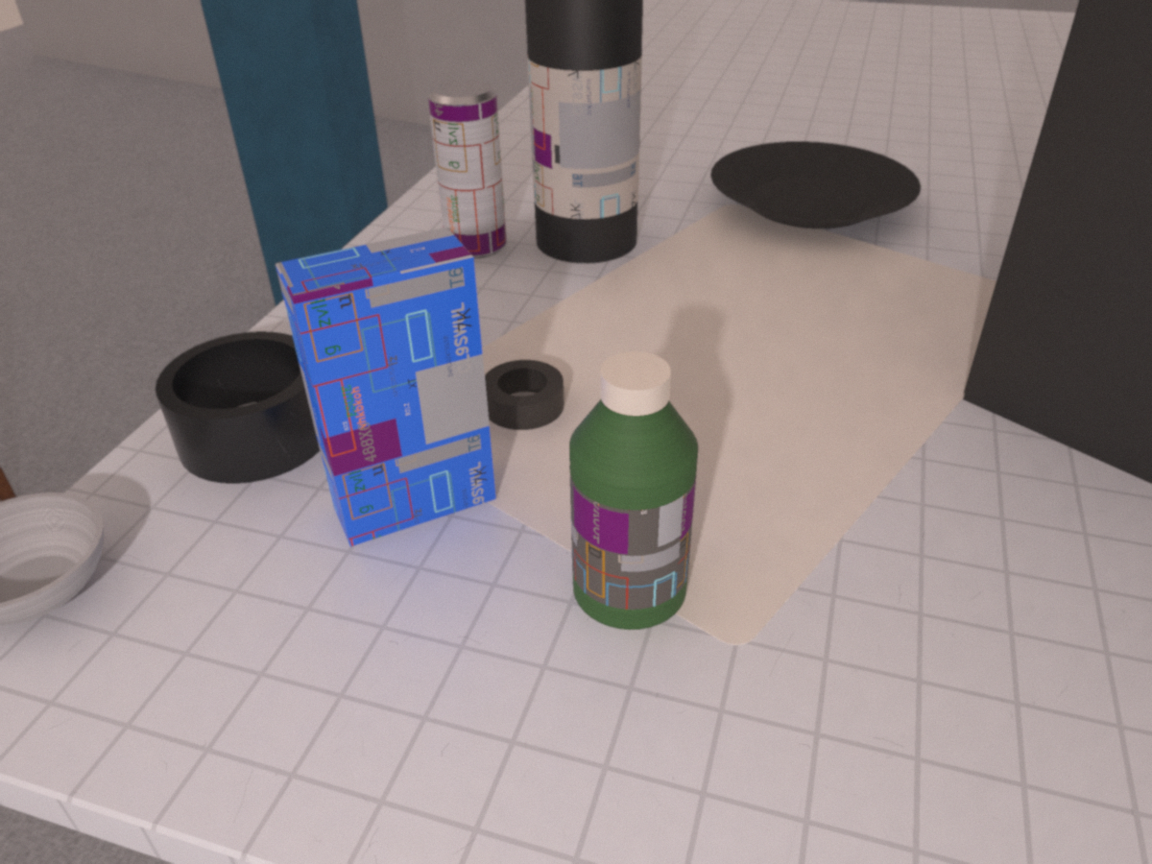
- Find the depth of the bottle seen at (632, 497).
- 0.396 m.
- What depth does the camera see the box seen at (394, 378) at?
- That's 0.450 m.
- Which has more distance from the camera: point (452, 244) or point (404, 822)?
- Point (452, 244) is the more distant one.
- camera to point (562, 399) distance pls
- Looks like 0.587 m.
